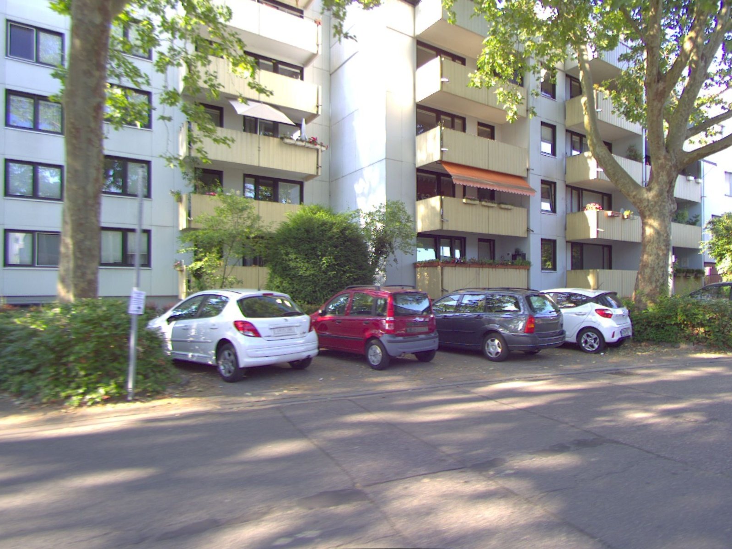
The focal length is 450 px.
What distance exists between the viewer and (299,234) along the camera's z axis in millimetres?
14382

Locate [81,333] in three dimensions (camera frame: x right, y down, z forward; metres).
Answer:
(-3.90, 0.79, 6.48)

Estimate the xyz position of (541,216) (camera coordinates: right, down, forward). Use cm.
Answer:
(859, -274, 2151)

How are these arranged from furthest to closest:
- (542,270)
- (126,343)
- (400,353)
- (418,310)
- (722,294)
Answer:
(542,270), (722,294), (400,353), (418,310), (126,343)

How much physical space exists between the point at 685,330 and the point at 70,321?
531 inches

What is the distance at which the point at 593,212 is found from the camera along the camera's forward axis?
20.8m

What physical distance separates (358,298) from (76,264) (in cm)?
495

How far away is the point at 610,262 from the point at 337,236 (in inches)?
692

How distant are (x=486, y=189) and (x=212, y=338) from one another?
18647 mm

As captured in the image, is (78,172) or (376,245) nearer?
(78,172)

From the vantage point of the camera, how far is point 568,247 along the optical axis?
2279 centimetres

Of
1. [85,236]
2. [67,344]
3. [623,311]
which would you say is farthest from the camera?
[623,311]

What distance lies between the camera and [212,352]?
7.73 m

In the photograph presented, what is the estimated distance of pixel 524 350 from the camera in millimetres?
10045

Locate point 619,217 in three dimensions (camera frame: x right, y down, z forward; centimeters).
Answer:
(1285, -279, 2205)

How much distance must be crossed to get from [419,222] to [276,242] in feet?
22.8

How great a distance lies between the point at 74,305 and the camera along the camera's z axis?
7029 mm

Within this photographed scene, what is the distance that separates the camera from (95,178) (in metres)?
7.74

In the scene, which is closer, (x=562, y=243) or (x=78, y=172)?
(x=78, y=172)

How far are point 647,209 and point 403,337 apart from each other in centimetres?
886

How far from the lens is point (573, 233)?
71.1 feet

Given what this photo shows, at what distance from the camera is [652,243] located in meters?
12.4

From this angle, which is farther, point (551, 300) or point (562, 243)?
point (562, 243)
